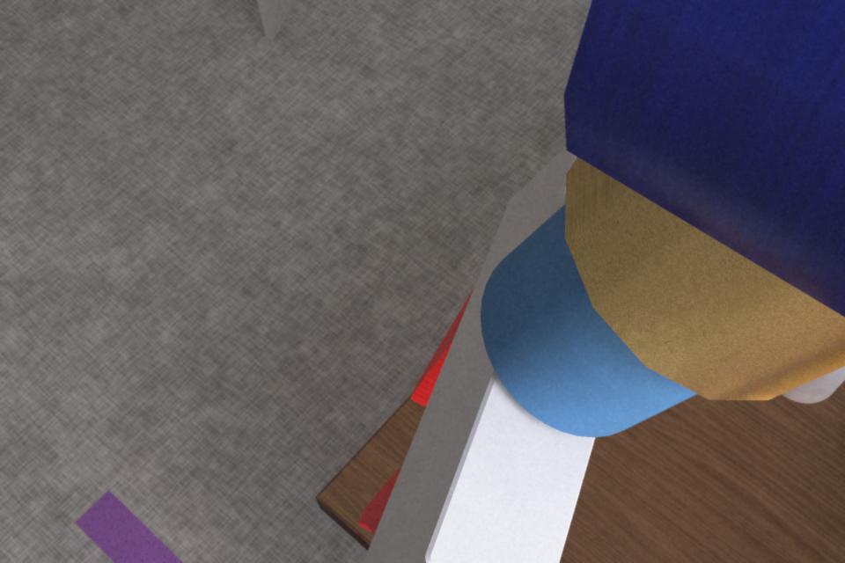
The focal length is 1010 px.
Input: How far are the surface at (789, 392) and the surface at (712, 148) from each other? Use centimeters. Answer in a sentence.
Output: I'd say 60.1 centimetres.
Input: Distance from the surface at (569, 20) to the surface at (634, 54)? Use centimeters. Tell me briefly.
Output: About 194.2 centimetres apart.
Input: Please tell me the depth of the surface at (569, 20) as seen from the camera. Use centimeters. Tell me briefly.
Output: About 201.0 centimetres.
